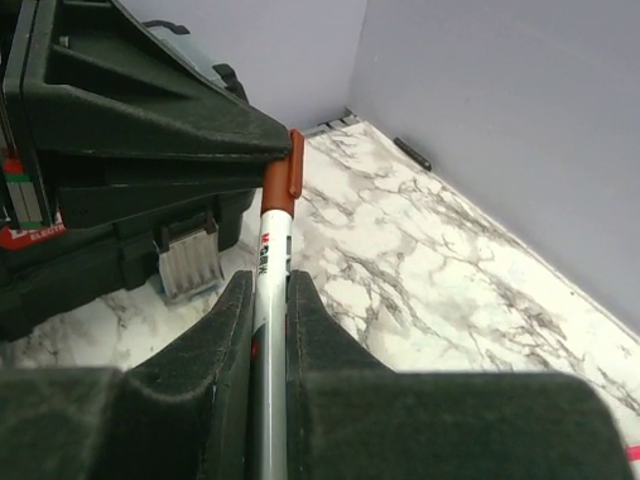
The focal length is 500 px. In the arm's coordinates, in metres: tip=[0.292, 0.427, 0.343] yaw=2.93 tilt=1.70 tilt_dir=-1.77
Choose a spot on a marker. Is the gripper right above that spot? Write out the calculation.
Marker: at (284, 174)
Where the gripper would land: (274, 284)
Gap right in the picture ≈ 0.002 m
Gap up in the picture ≈ 0.035 m
Picture right, in the arm's axes = (cos(yaw), sin(yaw)) = (cos(2.93), sin(2.93)) = (-0.978, 0.210)
Picture up, in the arm's axes = (-sin(yaw), cos(yaw)) = (-0.210, -0.978)
Move = gap right × picture right + gap up × picture up = 0.002 × (-0.978, 0.210) + 0.035 × (-0.210, -0.978) = (-0.009, -0.034) m
New position = tip + move = (0.292, 0.427) + (-0.009, -0.034) = (0.283, 0.393) m
Distance to move = √((-0.009)² + (-0.034)²) = 0.035 m
Lined up (within 0.02 m)? 0.035 ≥ 0.02, so no
